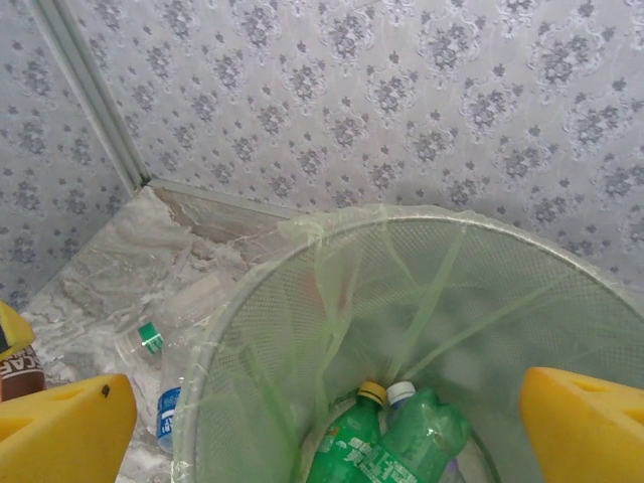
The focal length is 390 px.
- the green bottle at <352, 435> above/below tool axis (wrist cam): down by 269 millimeters
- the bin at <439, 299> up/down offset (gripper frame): down by 111 millimeters
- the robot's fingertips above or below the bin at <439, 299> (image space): below
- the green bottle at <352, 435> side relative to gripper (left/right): right
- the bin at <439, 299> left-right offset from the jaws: right by 97 millimeters
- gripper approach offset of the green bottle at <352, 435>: 201 millimeters
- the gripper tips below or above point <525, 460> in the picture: above
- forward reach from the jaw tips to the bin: 207 millimeters
